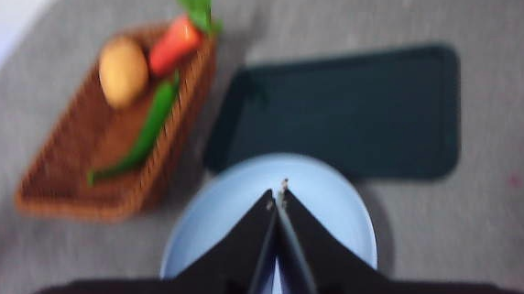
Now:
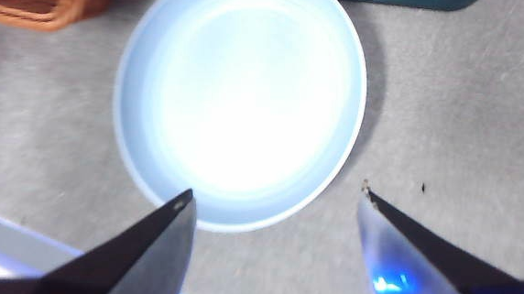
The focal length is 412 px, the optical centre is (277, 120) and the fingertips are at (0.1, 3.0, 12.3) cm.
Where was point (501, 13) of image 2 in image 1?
[474, 179]
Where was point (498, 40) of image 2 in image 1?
[477, 198]
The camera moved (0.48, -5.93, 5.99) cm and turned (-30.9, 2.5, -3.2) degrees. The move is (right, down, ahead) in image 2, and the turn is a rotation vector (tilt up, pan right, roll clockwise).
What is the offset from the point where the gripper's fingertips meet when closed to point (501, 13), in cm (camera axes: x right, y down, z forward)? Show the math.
In image 1: (474, 179)
Lens distortion: small
With the camera's turn undone = (474, 179) rotated by (30.9, -2.5, 3.2) degrees = (467, -40)
Shift in y = -40 - 13 = -53 px
Pixels from centre = -40 - 120 = -160 px
Depth = (focal length * move down - pixels from centre * move ahead) / shift = (412 * (-5.93) - (-160) * 5.99) / (-53) = (-2443.16 - (-958.4)) / (-53) = -1484.76 / (-53) = 28.0 cm
Right of the camera: about 15.1 cm
Down from the camera: about -7.2 cm
From the fingertips = (right, down, depth) - fingertips = (15.1, -7.2, 28.0) - (0.1, 3.0, 12.3) = (15.0, -10.2, 15.7) cm
Between the fingers? no
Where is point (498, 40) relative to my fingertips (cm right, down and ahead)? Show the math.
In image 1: (477, 198)
Lens distortion: small
With the camera's turn undone = (477, 198) rotated by (30.9, -2.5, 3.2) degrees = (464, -19)
Shift in y = -19 - 40 = -59 px
Pixels from centre = -19 - 120 = -139 px
Depth = (focal length * move down - pixels from centre * move ahead) / shift = (412 * (-5.93) - (-139) * 5.99) / (-59) = (-2443.16 - (-832.61)) / (-59) = -1610.55 / (-59) = 27.3 cm
Right of the camera = (x - centre x) * depth / focal length = (498 - 277) * 27.3 / 412 = 14.6 cm
Down from the camera = (y - centre y) * depth / focal length = (40 - 120) * 27.3 / 412 = -5.3 cm
From the fingertips = (right, down, depth) - fingertips = (14.6, -5.3, 27.3) - (0.1, 3.0, 12.3) = (14.5, -8.3, 15.0) cm
Between the fingers? no
